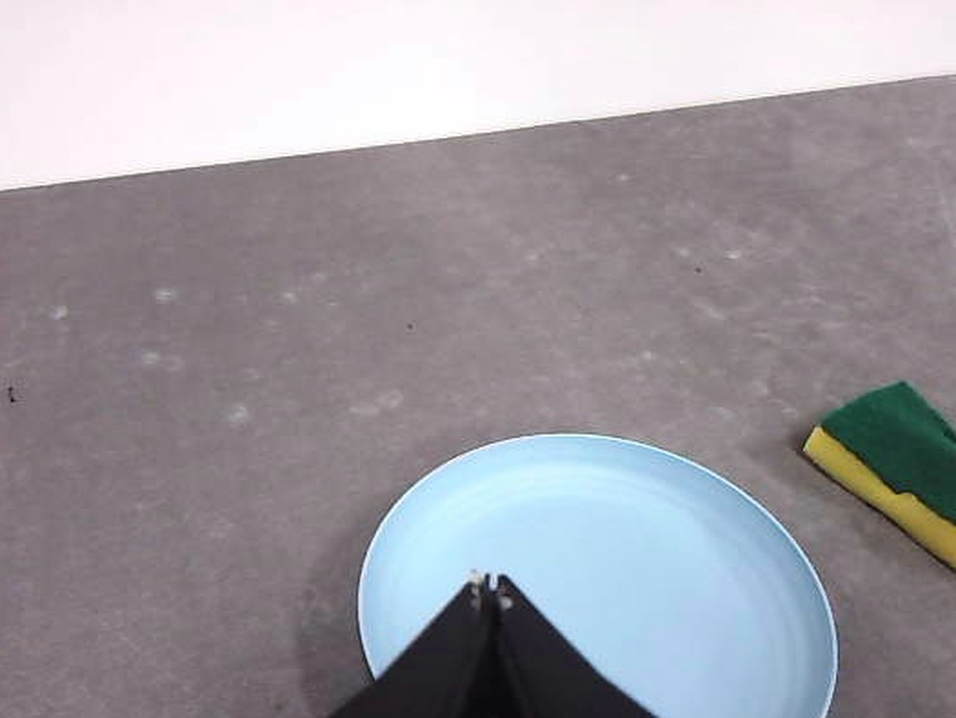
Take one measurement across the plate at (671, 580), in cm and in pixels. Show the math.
Physical size ≈ 20.2 cm
Edges: (378, 527), (835, 639)
Apparent size = √((835 - 378)² + (639 - 527)²) = 471 px
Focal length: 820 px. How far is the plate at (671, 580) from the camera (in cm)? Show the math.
Distance = focal length × physical size / apparent size = 820 × 20.2 / 471 = 35.2 cm
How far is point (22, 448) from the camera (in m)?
0.438
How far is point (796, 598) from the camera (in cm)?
36.7
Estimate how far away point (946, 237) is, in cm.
66.9
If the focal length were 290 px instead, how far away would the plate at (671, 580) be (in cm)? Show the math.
Distance = focal length × physical size / apparent size = 290 × 20.2 / 471 = 12.4 cm
